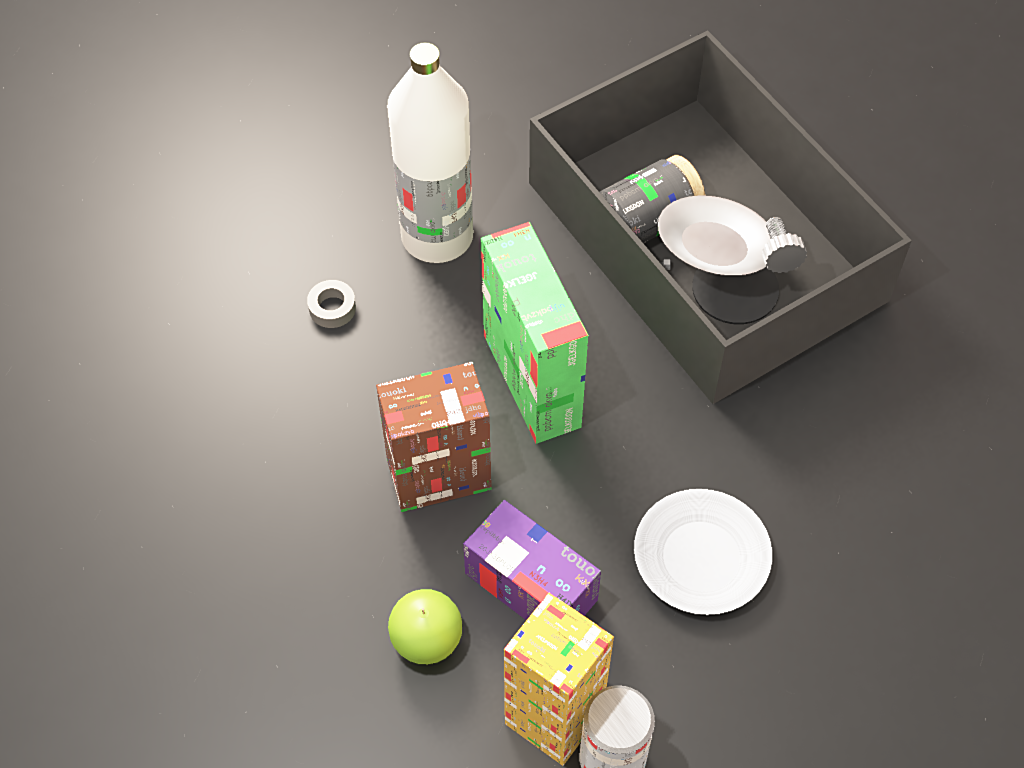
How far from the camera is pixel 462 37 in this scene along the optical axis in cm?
205.4

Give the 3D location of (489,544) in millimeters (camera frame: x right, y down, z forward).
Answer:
(-23, 164, 1586)

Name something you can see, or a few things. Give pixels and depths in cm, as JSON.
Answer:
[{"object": "box", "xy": [436, 436], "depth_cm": 157.0}, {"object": "coaster", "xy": [736, 295], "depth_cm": 182.9}]

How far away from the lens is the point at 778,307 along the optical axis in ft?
5.988

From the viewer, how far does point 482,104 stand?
6.539ft

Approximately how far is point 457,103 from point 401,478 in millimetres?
406

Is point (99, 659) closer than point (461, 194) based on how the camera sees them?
Yes

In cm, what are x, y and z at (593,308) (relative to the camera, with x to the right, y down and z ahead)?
(9.6, -8.9, 182.8)

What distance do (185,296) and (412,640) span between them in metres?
0.544

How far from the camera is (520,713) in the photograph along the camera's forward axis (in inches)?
59.20

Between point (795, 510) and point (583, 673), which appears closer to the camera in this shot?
point (583, 673)

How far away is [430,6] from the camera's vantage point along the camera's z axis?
208.3 centimetres

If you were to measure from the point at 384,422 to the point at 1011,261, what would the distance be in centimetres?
80.0

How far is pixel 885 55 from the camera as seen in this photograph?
2.036m

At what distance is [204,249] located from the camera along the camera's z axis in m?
1.874

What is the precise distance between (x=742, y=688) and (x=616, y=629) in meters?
0.142

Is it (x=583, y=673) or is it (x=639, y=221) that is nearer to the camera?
(x=583, y=673)

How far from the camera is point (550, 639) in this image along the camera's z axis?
1.397 metres
